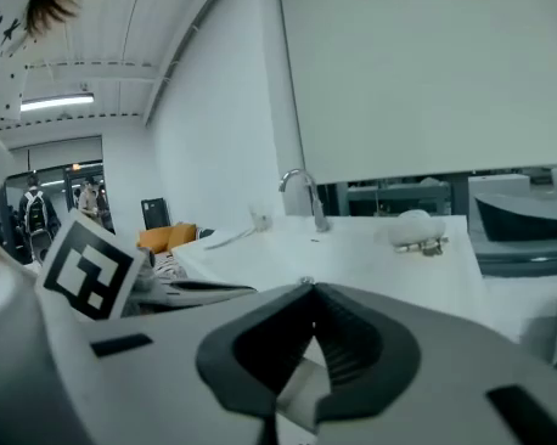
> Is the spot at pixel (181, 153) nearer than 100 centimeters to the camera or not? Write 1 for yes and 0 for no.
0
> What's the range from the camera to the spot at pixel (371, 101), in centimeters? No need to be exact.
Approximately 63 centimeters.
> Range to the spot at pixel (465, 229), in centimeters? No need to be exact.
Approximately 38 centimeters.
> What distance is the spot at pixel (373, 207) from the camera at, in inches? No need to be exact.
Approximately 51 inches.
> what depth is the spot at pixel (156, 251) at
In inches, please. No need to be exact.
Approximately 84 inches.
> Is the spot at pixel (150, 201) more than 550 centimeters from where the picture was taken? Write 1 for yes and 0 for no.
0
